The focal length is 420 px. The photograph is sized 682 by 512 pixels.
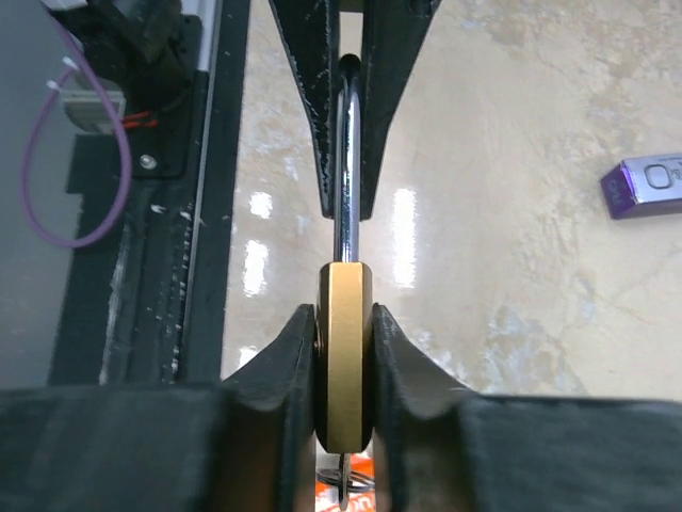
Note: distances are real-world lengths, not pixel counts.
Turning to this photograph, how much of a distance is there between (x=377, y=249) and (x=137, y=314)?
9.19 inches

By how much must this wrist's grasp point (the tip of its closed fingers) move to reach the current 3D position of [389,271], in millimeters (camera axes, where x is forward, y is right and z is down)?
(256, 40, -9)

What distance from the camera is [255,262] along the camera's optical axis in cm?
40.6

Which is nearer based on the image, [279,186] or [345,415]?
[345,415]

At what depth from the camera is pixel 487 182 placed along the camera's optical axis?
1.413 ft

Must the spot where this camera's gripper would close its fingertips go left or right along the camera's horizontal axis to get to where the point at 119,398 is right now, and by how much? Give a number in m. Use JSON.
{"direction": "left", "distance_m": 0.017}

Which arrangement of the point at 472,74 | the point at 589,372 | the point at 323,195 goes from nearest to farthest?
the point at 323,195
the point at 589,372
the point at 472,74

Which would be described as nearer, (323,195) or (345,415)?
(345,415)

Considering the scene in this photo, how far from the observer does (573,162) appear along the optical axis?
43.8 centimetres

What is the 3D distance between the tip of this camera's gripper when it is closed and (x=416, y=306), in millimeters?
257

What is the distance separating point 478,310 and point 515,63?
0.287 m

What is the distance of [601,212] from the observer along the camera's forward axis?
424 mm

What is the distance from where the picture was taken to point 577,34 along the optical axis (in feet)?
1.576

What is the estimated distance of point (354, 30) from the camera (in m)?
0.482

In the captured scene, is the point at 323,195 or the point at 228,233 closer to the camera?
the point at 323,195

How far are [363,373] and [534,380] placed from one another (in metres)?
0.334

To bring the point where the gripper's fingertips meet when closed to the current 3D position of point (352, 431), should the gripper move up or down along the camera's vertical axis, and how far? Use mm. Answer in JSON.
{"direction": "down", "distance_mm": 22}

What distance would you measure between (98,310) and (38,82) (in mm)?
266

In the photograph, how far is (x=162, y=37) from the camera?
349 mm

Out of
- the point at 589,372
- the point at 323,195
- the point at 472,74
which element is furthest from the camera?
the point at 472,74

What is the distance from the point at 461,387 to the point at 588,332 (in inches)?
14.85

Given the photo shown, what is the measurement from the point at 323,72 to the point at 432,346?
0.311m

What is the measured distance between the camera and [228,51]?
47.2cm

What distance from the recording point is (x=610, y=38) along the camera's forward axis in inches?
18.88

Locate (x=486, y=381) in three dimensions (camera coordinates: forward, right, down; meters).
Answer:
(0.380, 0.125, 0.108)

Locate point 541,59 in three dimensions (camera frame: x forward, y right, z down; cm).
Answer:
(47.1, 21.8, -23.1)

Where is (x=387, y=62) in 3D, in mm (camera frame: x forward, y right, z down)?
(116, 11, -56)
